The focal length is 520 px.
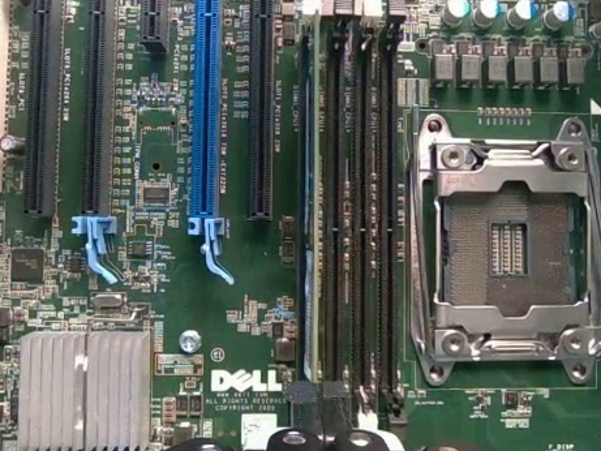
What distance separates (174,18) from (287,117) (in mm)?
59

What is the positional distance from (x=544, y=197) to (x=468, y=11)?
79 mm

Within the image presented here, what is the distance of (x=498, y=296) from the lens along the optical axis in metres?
0.198

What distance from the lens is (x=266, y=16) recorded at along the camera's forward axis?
19.0 cm

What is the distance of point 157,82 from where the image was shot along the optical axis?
0.639 feet

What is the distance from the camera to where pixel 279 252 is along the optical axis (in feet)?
0.645

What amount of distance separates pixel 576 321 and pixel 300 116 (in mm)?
132

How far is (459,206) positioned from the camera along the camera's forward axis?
0.647 feet

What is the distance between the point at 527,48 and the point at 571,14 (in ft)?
0.065

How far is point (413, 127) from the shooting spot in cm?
19.9

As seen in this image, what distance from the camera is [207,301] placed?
0.195 meters

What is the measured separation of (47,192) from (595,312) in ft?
0.694

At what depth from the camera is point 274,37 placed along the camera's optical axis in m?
0.197

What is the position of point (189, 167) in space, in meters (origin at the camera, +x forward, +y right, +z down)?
(0.195, -0.042, -0.022)

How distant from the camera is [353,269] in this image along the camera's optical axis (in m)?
0.196

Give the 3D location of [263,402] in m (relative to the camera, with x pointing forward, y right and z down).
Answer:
(0.196, -0.014, 0.066)

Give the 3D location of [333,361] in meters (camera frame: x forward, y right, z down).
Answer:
(0.193, 0.012, 0.050)

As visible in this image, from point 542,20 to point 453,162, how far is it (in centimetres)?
7.1
